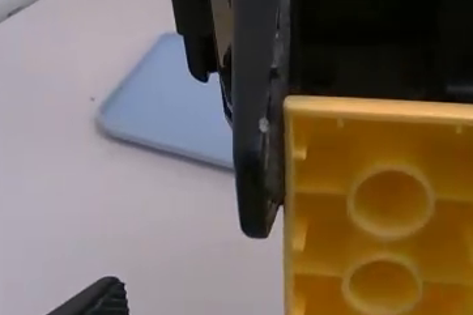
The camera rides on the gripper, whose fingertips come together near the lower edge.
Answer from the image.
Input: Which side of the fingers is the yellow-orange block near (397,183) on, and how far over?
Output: Best guess: 0.5 inches right.
